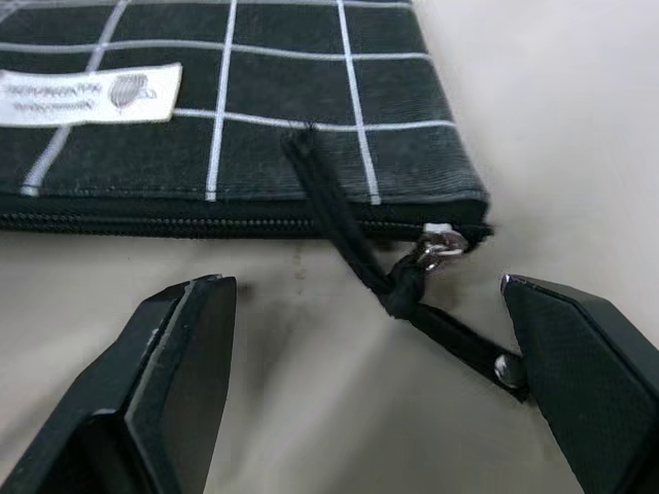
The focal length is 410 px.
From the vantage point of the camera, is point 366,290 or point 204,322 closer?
point 204,322

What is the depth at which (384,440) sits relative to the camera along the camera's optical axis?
0.090m

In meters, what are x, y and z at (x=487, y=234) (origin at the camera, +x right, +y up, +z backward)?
(0.041, 0.003, -0.103)

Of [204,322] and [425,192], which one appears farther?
[425,192]

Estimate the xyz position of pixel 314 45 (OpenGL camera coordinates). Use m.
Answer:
(-0.003, 0.067, -0.135)

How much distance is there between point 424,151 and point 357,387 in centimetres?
6.0

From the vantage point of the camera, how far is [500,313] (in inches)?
4.02

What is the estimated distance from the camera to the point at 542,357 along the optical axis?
0.272ft

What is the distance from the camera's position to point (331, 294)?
0.107 meters

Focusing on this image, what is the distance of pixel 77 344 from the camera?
101 millimetres

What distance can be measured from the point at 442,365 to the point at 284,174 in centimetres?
6.0

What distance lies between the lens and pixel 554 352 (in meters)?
0.079

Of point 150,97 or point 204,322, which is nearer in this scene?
point 204,322

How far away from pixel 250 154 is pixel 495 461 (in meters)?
0.091

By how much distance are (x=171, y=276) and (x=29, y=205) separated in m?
0.037

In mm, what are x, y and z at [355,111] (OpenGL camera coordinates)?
(9, 39, -116)

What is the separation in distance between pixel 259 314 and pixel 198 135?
50 mm

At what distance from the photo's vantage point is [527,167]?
125 mm

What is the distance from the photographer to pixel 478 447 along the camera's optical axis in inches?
3.49

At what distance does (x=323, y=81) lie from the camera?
0.126m

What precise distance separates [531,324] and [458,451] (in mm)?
32
